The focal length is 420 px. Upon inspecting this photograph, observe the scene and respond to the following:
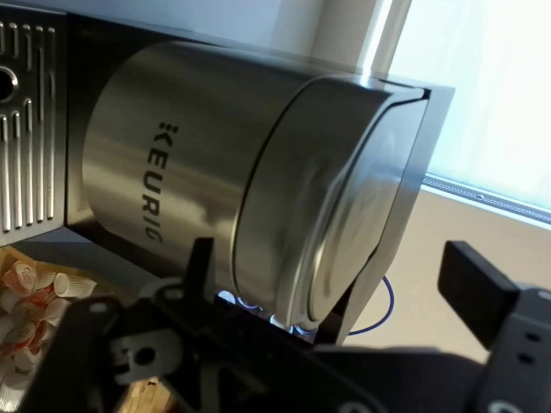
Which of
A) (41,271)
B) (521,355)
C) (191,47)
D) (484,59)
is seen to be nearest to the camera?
(521,355)

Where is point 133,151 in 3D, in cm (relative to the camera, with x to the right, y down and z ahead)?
(-6.6, -2.6, 19.1)

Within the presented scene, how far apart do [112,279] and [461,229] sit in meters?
0.64

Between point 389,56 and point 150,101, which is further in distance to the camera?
point 389,56

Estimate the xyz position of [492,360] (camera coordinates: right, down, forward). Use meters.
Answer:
(0.043, 0.031, 0.087)

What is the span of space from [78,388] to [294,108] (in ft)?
0.43

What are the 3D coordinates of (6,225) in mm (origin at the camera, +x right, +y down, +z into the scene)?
(-234, 16, 352)

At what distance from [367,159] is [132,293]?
1.018ft

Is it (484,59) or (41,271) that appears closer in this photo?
(41,271)

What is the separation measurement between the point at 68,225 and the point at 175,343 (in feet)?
1.16

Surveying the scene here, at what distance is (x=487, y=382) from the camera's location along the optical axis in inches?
3.07

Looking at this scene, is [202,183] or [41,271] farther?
[41,271]

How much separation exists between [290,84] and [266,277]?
86 mm

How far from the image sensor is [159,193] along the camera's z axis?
0.608 feet

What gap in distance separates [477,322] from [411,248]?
2.442ft

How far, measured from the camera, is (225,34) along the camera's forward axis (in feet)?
2.03

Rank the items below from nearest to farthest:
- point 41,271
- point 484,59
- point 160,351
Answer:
1. point 160,351
2. point 41,271
3. point 484,59

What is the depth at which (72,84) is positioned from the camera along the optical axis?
365mm

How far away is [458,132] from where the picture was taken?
87.6cm

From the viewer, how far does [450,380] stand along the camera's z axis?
3.52 inches

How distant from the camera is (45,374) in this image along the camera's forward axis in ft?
0.27

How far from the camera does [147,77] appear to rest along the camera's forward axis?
8.05 inches

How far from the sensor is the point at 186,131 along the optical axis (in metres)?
0.18
